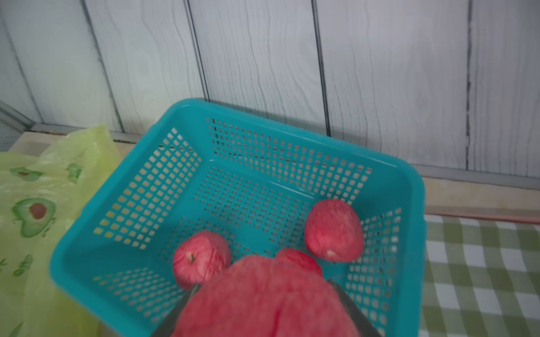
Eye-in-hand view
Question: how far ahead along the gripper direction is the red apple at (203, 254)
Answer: ~102 millimetres.

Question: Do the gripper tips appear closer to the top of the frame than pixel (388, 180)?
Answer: No.

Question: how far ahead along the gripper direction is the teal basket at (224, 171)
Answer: ~257 millimetres.

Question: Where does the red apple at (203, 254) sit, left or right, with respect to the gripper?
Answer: Left.

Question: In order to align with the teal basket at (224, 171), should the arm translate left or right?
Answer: Left.

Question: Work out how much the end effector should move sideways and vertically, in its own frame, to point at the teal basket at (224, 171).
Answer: 82 millimetres to the left and 60 millimetres down.

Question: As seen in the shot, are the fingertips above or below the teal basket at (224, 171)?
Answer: Below.

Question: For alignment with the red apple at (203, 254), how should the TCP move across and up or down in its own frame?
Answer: 78 millimetres to the left and 92 millimetres down.

